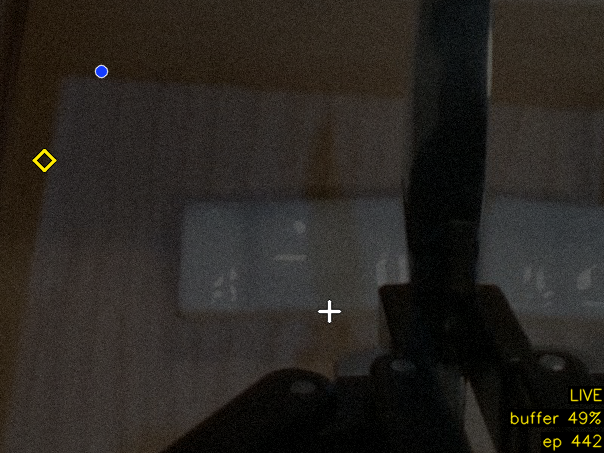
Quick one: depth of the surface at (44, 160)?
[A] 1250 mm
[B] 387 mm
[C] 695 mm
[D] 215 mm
B
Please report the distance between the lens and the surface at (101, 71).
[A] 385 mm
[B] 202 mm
A
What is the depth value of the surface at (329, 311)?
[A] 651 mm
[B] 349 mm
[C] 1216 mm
B
